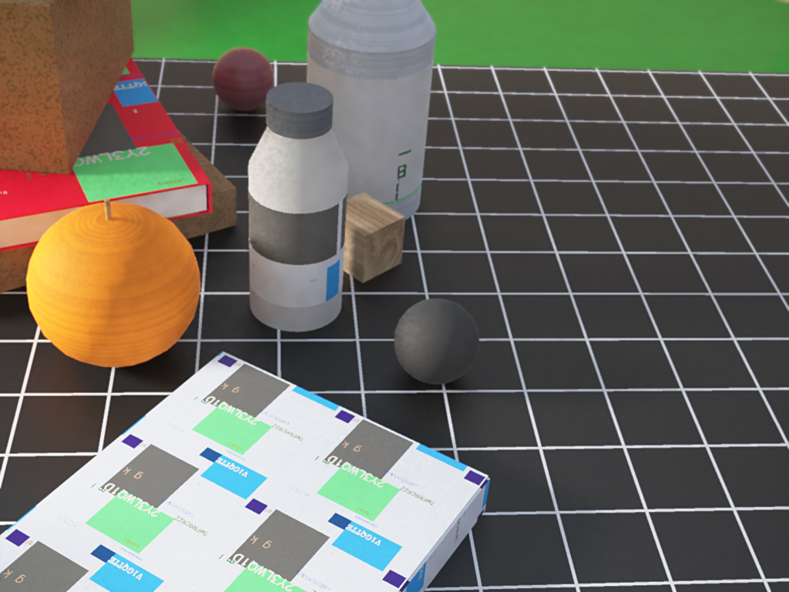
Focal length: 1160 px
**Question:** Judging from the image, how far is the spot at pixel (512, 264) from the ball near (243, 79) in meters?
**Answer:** About 0.219 meters.

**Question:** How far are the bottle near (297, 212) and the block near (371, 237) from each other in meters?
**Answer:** About 0.073 meters.

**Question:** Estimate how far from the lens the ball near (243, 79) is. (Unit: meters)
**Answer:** About 0.724 meters.

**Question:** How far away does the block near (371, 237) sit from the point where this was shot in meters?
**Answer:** About 0.595 meters.

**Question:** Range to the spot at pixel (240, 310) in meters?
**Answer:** About 0.583 meters.

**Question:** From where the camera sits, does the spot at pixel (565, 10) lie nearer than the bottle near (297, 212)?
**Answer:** No.

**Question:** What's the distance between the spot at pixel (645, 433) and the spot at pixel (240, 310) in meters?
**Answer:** About 0.206 meters.

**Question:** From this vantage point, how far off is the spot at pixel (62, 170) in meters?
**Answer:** About 0.589 meters.

